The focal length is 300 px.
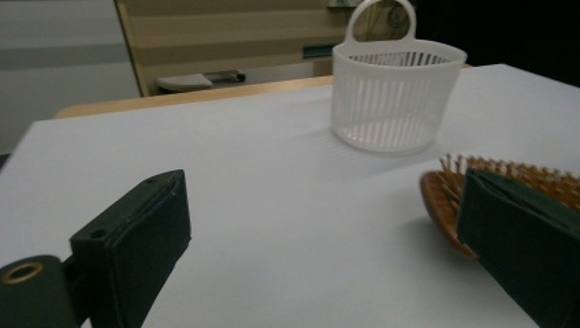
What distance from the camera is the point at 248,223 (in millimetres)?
231

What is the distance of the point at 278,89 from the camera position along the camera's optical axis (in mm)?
508

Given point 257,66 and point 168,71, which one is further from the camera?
point 257,66

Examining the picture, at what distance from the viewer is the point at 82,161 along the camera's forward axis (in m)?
0.29

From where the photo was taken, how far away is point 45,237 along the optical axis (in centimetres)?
21.4

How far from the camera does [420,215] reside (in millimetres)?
242

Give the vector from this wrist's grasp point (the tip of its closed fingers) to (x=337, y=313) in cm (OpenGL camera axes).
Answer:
(1.8, -8.0, -5.9)

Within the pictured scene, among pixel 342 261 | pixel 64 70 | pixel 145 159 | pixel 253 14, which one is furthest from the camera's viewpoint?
pixel 253 14

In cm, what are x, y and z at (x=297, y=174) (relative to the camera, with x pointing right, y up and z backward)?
(0.7, -1.0, -28.4)

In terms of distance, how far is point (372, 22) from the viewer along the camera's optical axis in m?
1.56

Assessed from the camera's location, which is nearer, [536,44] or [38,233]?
[38,233]

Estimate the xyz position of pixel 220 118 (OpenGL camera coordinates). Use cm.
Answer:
(-8.9, 5.9, -37.8)

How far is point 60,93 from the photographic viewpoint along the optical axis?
118.6 centimetres

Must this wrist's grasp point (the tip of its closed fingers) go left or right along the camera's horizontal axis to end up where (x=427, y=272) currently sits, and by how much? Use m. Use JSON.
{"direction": "right", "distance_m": 0.082}

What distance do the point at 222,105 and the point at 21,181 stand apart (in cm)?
22.8

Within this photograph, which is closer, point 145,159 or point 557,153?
point 145,159

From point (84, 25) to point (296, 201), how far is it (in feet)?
4.19

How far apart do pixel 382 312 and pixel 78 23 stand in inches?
54.62

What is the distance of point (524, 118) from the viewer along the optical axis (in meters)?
0.40

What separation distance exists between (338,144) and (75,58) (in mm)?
1263

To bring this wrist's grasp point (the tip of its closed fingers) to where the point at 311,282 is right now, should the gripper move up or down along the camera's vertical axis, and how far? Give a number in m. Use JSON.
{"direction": "down", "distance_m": 0.068}

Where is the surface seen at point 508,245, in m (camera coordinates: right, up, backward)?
(0.056, -0.021, -0.075)

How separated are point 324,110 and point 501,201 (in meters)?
0.34

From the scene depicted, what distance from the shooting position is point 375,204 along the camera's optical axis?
252 millimetres

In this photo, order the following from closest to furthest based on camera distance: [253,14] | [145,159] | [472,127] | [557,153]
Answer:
[145,159] → [557,153] → [472,127] → [253,14]

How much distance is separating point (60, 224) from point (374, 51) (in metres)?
0.34

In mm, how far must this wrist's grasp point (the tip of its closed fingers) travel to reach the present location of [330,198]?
146
